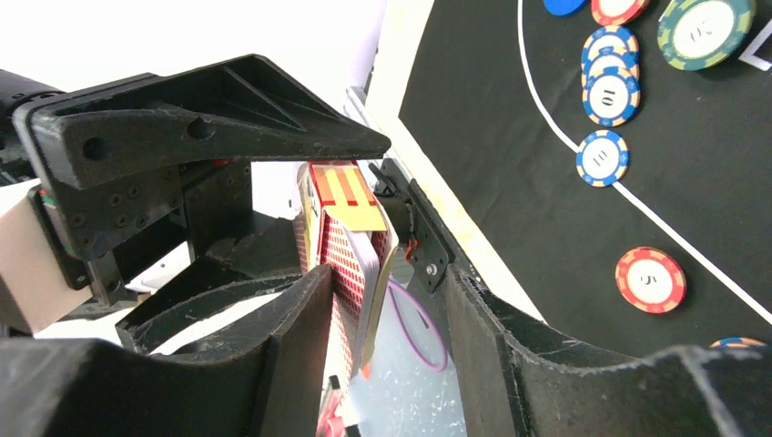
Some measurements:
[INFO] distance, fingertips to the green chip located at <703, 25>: 21.8 cm
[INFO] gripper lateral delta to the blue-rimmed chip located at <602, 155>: right by 15.0 cm
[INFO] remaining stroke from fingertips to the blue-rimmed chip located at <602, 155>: 14.4 cm
